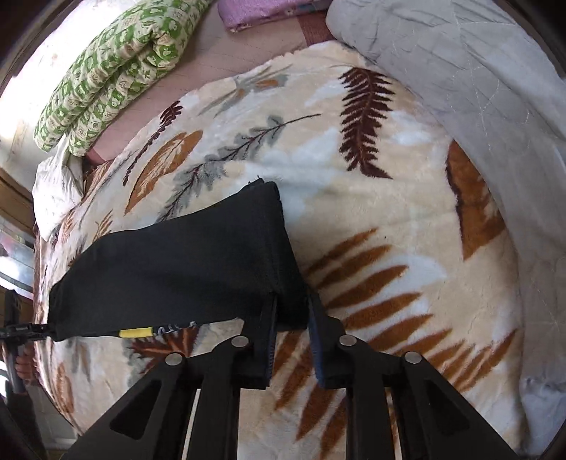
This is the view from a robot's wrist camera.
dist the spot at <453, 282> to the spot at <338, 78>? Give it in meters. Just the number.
0.262

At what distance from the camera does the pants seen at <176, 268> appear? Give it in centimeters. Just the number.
15.9

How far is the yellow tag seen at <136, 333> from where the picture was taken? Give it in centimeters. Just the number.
16.1

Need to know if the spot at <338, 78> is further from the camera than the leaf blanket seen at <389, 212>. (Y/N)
Y

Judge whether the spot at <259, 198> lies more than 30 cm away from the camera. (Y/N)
N

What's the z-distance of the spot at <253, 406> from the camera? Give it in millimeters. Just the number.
109

